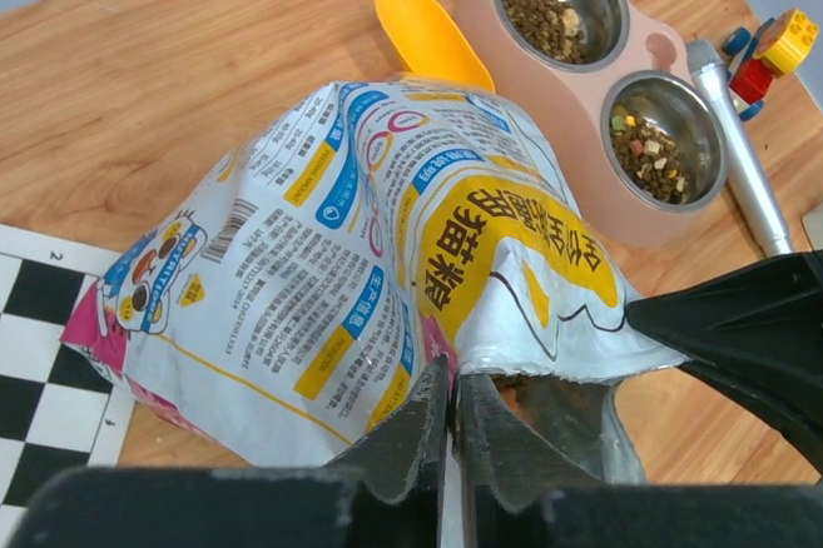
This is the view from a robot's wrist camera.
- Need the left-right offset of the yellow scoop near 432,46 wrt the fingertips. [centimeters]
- left 2.1 centimeters
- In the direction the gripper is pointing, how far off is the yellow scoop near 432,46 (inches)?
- around 13.7 inches
